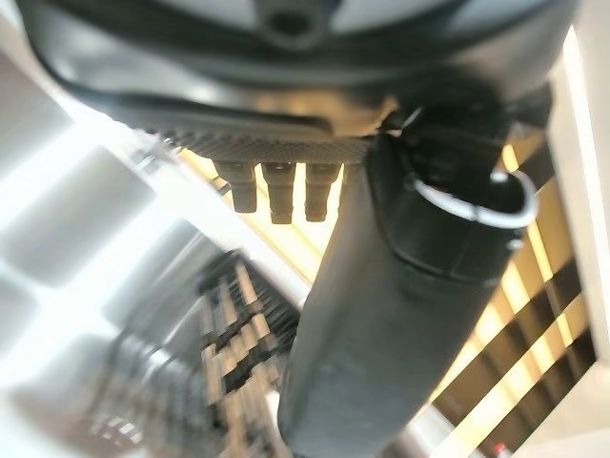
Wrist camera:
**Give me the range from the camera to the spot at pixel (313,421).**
About 3.4 inches

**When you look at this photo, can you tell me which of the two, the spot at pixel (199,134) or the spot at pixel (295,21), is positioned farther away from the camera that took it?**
The spot at pixel (199,134)

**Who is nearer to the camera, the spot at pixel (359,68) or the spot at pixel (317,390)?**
The spot at pixel (359,68)

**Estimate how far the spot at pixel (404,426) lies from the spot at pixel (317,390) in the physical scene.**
About 1.0 inches

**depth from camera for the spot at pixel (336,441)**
About 3.5 inches

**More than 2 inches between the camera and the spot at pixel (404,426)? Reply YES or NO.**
YES

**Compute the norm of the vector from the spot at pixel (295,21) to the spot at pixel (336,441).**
About 4.1 inches

